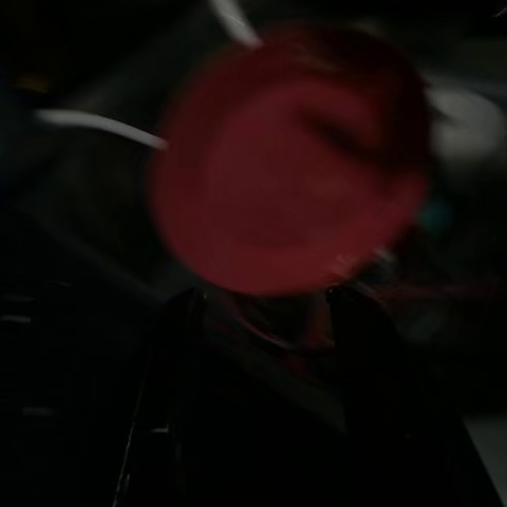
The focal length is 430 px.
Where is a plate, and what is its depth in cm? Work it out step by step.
Position in the image: (286, 158)
Edges: (152, 163), (429, 156)
Size in the image = sqrt((429 - 152)**2 + (163 - 156)**2) = 277 px
Actual size ~ 19.9 cm
Distance from the camera = focal length * actual size / size in the image = 430 * 19.9 / 277 = 30.9 cm
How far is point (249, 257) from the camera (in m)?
0.341
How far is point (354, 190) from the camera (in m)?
0.335
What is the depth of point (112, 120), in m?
0.329
